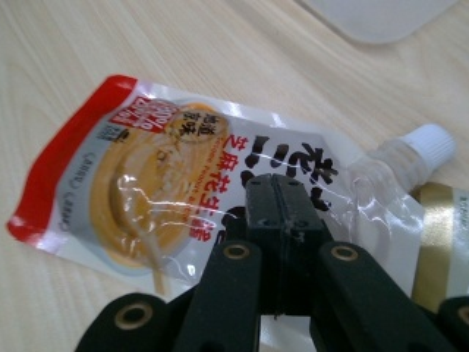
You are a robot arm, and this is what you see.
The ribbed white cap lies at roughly 12 cm from the camera.
